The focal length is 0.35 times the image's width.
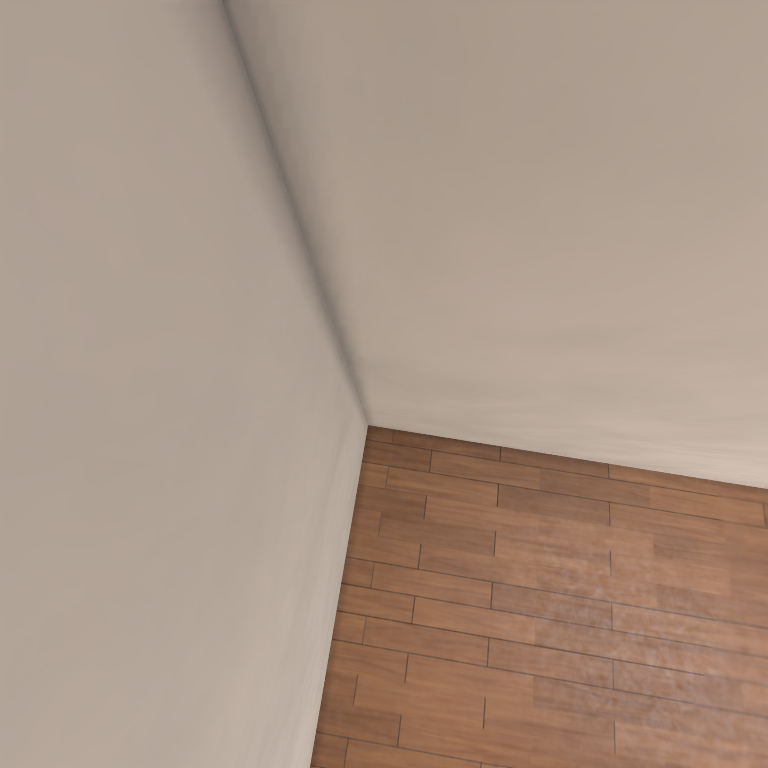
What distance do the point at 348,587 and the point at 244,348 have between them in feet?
5.498

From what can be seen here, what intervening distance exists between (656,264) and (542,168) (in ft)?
0.429

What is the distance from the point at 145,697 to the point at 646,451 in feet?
4.568

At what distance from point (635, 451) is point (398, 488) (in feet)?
3.402

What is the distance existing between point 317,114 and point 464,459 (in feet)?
5.475

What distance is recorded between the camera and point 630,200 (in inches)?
7.08

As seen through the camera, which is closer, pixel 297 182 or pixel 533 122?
pixel 533 122

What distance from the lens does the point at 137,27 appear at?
92 millimetres

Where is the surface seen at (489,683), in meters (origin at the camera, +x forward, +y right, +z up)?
(1.413, 0.496, -1.407)

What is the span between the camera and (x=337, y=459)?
2.231ft

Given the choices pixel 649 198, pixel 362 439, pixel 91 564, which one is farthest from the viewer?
pixel 362 439

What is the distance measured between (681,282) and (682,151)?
128mm

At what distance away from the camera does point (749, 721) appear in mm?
1392

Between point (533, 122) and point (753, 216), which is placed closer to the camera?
point (533, 122)

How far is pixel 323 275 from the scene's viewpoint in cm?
30.9

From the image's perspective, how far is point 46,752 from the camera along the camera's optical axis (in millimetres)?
99

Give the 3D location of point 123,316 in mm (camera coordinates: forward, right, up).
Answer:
(103, -89, 23)

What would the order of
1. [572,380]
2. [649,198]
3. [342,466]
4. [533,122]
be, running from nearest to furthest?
1. [533,122]
2. [649,198]
3. [572,380]
4. [342,466]

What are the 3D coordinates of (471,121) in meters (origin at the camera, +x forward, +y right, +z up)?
(0.153, 0.044, 0.133)

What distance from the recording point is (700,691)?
1.417 meters

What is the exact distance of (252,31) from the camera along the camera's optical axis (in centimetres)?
13.2

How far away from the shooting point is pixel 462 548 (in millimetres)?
1550

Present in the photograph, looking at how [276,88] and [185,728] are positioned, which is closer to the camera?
[276,88]
